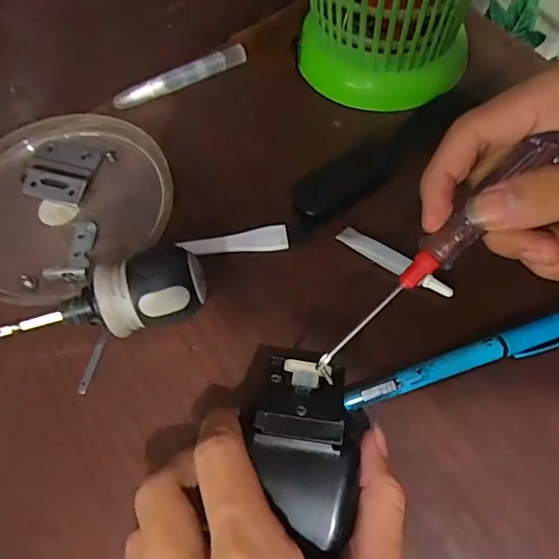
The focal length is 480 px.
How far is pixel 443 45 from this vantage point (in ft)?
1.01

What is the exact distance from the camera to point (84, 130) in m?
0.32

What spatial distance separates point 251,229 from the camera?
0.28 m

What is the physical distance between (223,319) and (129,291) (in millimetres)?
53

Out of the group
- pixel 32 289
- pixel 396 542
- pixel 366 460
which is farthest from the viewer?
pixel 32 289

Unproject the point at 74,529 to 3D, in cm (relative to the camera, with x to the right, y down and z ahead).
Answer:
(-9.1, 11.1, 21.5)

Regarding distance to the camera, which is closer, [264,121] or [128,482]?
[128,482]

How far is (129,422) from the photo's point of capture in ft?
0.77

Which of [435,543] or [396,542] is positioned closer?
[396,542]

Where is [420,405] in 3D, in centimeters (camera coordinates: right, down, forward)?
(6.8, 6.1, 23.3)

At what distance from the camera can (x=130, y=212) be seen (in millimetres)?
290

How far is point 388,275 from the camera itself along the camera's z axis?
26.4 centimetres

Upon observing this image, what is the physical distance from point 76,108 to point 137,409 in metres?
0.20

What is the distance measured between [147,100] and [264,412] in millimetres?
242

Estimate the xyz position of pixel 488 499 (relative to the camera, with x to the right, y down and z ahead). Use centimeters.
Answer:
(9.3, 9.8, 21.5)

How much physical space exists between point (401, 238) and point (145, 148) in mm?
170

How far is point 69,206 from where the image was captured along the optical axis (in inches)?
11.64

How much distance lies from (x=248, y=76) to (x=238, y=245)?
0.14m

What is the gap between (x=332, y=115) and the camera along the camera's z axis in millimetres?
324

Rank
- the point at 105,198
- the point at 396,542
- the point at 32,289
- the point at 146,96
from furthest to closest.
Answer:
the point at 146,96 > the point at 105,198 > the point at 32,289 > the point at 396,542

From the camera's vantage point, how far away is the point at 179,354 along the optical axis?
25.1 centimetres
